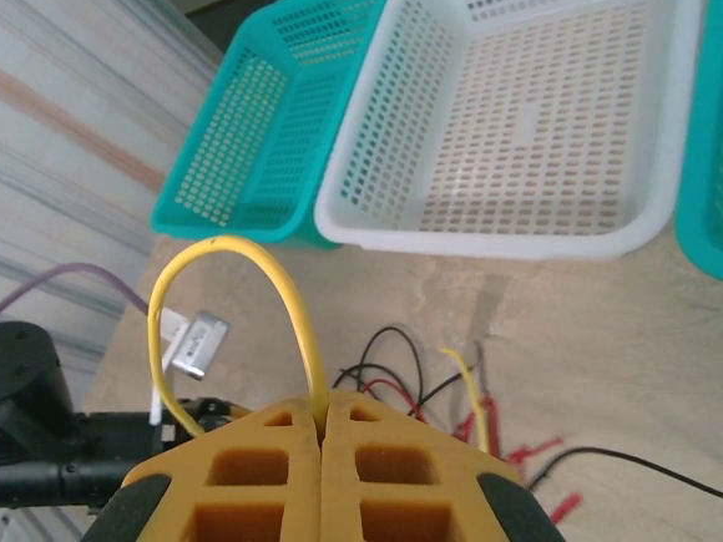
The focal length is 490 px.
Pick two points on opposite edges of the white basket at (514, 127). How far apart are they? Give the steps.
True size ≈ 27.3 cm
Edges: (355, 86), (688, 105)
Size in pixels = √((688 - 355)² + (105 - 86)²) = 334 px
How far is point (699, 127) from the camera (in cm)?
27.7
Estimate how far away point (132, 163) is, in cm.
82.2
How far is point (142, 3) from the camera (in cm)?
78.9
